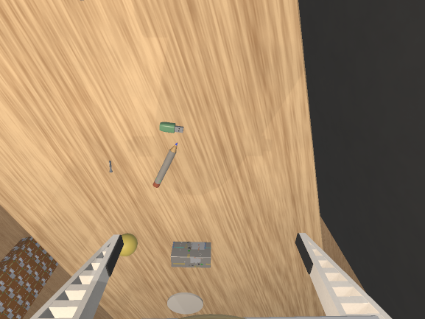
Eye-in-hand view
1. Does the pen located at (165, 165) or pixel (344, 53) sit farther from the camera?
pixel (344, 53)
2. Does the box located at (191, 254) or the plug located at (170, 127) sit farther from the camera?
the box
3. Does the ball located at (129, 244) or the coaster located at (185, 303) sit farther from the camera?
the coaster
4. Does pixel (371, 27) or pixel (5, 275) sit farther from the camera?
pixel (5, 275)
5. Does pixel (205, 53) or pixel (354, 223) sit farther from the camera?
pixel (354, 223)
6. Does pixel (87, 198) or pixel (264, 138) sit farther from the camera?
pixel (87, 198)
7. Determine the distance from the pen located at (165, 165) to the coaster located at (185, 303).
roughly 0.392 m
